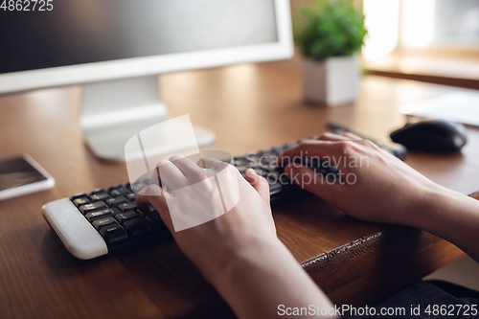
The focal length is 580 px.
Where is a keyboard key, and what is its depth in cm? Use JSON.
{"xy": [114, 234], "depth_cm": 51.9}
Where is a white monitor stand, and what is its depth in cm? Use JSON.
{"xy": [125, 115], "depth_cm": 85.9}
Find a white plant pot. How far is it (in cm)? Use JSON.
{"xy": [330, 80], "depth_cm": 99.3}
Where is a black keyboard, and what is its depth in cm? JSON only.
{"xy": [147, 219], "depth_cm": 53.6}
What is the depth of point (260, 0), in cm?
83.9
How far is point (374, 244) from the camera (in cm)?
53.9
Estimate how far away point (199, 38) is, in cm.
79.6
